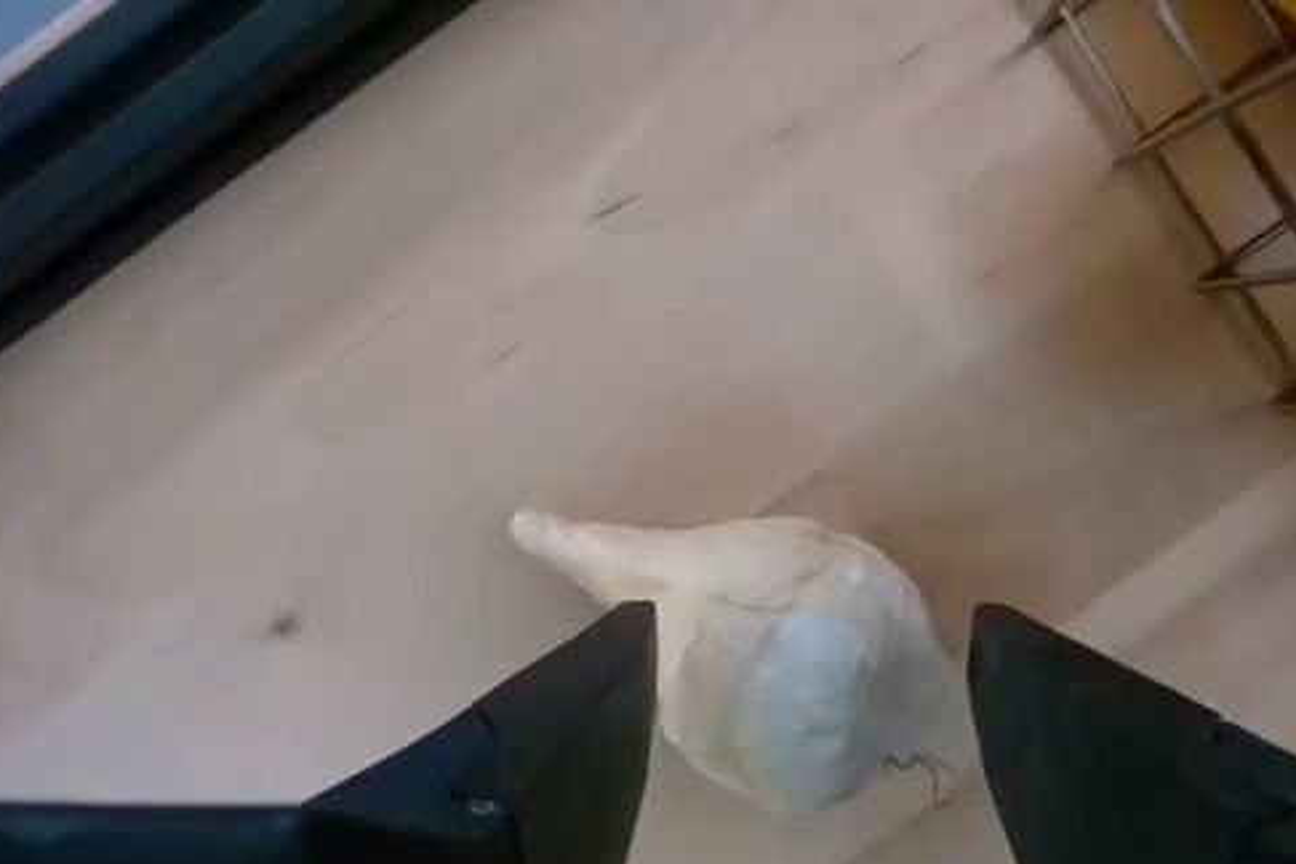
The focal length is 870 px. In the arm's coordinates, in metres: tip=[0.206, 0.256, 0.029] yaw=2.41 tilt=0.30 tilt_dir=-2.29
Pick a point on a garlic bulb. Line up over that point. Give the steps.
Garlic bulb: pixel (772, 662)
Going straight down, the gripper lands at: (794, 639)
Gap right in the picture ≈ -0.003 m
Gap up in the picture ≈ -0.003 m
Picture right, in the arm's axes = (cos(yaw), sin(yaw)) = (cos(2.41), sin(2.41)) = (-0.744, 0.668)
Picture up, in the arm's axes = (-sin(yaw), cos(yaw)) = (-0.668, -0.744)
Move = gap right * picture right + gap up * picture up = -0.003 * (-0.744, 0.668) + (-0.003) * (-0.668, -0.744) = (0.004, 0.000) m
Goal = tip + move = (0.206, 0.256) + (0.004, 0.000) = (0.210, 0.256) m
Distance to move = sqrt(0.004^2 + 0.000^2) = 0.004 m
Lined up to begin with (within 0.02 m)? 0.004 < 0.02, so yes
